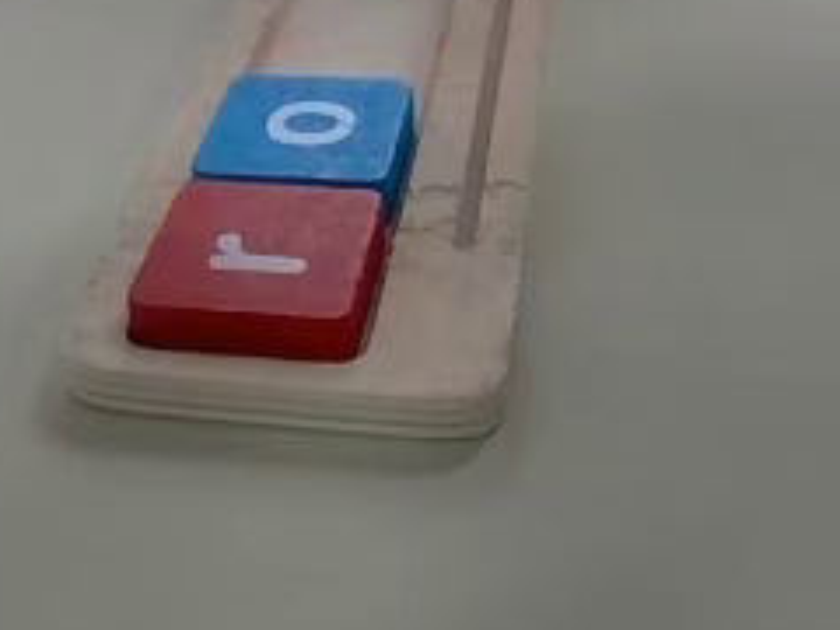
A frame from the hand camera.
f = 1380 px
Query: Is the small red block near x=257, y=267 over 21 millimetres wide? Reply YES or NO.
Result: YES
Query: To put the small red block near x=257, y=267 at the blue block near x=327, y=131, which way in the frame must it move? Answer with up or down.
Result: up
Query: Which way must the small red block near x=257, y=267 move to be centred horizontally in the photo, right or left?
Result: right
